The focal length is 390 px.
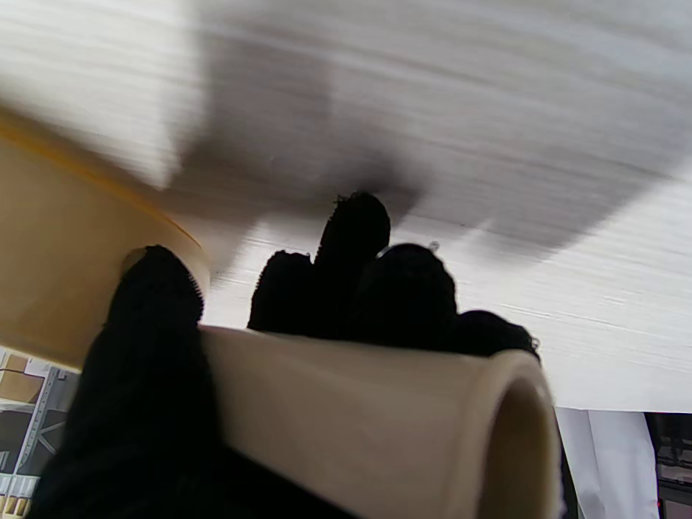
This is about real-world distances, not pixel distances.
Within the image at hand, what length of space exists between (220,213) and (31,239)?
0.05 metres

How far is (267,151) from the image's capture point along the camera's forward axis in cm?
9.1

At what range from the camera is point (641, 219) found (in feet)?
0.30

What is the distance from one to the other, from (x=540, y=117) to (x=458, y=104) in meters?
0.01

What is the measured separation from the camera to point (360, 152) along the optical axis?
8.6 centimetres

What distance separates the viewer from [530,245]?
0.12m

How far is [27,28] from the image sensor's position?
0.07 m

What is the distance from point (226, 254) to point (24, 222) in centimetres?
8.1

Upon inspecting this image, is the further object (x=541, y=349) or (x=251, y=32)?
(x=541, y=349)

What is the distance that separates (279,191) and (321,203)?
1.2 cm

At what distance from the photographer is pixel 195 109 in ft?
0.27

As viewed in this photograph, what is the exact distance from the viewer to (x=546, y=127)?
0.07 meters

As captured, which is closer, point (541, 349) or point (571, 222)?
point (571, 222)

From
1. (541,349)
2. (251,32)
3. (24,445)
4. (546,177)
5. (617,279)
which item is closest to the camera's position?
(251,32)

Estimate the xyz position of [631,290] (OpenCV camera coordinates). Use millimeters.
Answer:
(98, 10, 133)

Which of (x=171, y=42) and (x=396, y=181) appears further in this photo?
(x=396, y=181)

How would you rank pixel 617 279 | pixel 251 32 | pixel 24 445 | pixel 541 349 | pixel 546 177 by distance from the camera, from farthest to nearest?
1. pixel 24 445
2. pixel 541 349
3. pixel 617 279
4. pixel 546 177
5. pixel 251 32

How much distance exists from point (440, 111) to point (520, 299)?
0.376 feet

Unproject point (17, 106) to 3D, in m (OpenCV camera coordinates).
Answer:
(-0.074, -0.034, 0.089)

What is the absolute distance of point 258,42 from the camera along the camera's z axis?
0.209ft

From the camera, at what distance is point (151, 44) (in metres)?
0.07

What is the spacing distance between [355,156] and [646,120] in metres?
0.05

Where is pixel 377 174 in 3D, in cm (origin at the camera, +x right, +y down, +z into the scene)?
(0.7, -2.0, 9.4)
